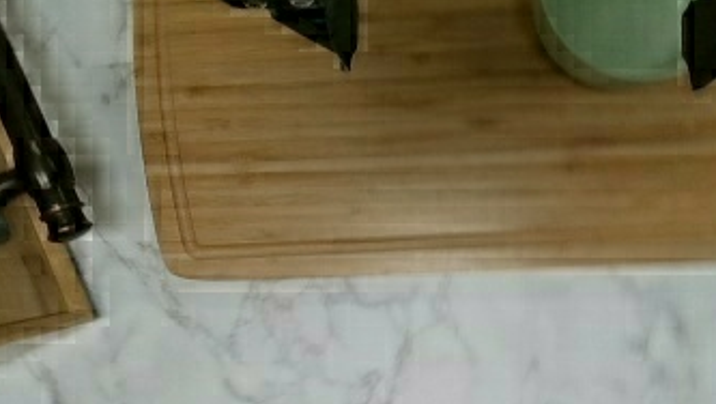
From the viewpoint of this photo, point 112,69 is 470 mm away.
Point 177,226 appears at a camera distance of 444 mm.
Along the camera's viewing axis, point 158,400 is 457 mm out.
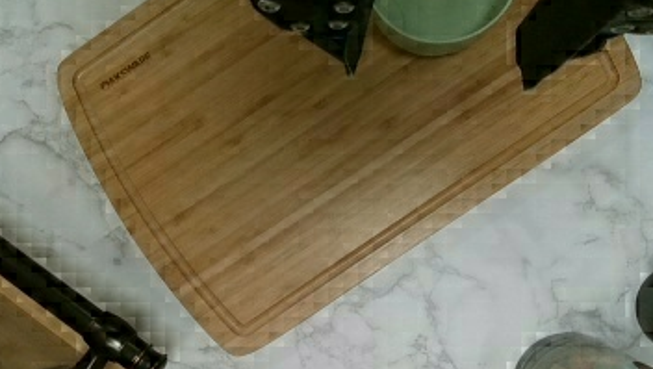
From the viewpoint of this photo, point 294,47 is 479 mm away.
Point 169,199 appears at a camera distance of 477 mm.
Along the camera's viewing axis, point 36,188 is 501 mm out.
